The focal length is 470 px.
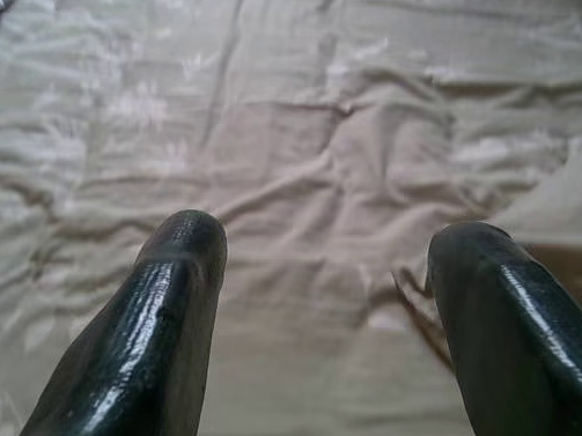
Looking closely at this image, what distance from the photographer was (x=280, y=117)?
55.2cm

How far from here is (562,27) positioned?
0.697 meters

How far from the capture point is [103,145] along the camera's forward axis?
51.6 centimetres

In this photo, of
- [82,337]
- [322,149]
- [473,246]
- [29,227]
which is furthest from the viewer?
[322,149]

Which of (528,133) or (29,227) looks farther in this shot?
(528,133)

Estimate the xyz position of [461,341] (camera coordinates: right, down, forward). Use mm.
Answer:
(33, 24, 90)

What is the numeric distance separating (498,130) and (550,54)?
197 millimetres

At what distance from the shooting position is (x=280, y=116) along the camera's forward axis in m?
0.553

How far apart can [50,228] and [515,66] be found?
60.9cm

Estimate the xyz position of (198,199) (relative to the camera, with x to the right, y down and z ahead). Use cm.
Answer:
(-9.4, -1.8, 47.2)

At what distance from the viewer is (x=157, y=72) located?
599mm

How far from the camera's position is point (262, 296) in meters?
0.406

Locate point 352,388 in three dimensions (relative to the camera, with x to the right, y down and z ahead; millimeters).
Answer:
(48, 133, 361)

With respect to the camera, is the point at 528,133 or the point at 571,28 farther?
the point at 571,28

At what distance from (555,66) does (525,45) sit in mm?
57

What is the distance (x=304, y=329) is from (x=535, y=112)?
415 mm

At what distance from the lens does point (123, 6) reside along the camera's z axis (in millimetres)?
693

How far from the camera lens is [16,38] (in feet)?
2.071

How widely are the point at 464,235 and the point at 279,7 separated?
2.280 feet

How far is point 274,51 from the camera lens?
63.4 centimetres

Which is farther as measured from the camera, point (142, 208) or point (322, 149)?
point (322, 149)

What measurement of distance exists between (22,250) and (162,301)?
43.2 cm

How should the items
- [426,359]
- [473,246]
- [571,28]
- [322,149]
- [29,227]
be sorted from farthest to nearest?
1. [571,28]
2. [322,149]
3. [29,227]
4. [426,359]
5. [473,246]
